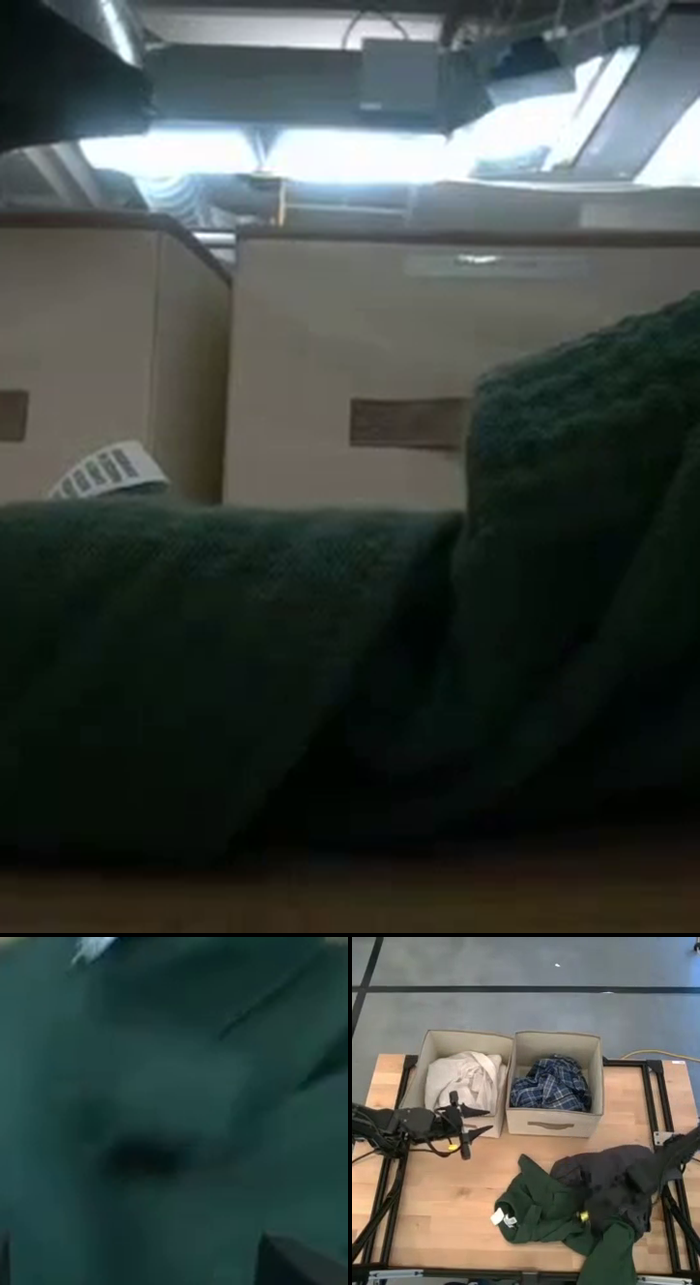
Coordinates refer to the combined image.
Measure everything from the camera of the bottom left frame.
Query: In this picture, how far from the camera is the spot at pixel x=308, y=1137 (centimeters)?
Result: Looks like 24.9 centimeters.
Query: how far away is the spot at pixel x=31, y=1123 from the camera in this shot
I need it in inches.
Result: Estimated at 9.3 inches.
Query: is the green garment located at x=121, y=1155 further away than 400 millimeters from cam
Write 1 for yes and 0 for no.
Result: 0
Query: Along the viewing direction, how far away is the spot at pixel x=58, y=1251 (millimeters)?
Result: The depth is 221 millimeters.
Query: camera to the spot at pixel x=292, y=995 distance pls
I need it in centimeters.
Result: About 27.5 centimeters from the camera.
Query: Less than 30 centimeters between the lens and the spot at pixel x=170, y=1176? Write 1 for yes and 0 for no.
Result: 1
